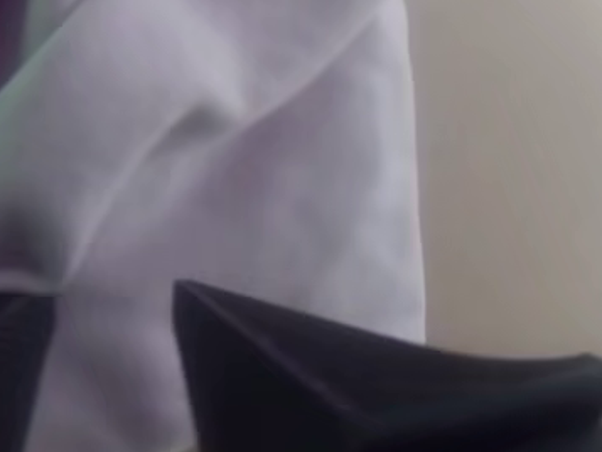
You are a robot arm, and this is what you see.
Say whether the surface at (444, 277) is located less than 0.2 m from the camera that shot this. no
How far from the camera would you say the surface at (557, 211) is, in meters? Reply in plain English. Depth: 0.293 m.
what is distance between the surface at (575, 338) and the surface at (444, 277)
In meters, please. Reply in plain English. Straight line: 0.114 m.
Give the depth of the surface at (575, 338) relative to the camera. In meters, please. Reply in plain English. The surface at (575, 338) sits about 0.304 m away.
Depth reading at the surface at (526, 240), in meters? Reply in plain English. Its depth is about 0.283 m.
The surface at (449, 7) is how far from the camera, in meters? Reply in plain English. About 0.261 m from the camera.
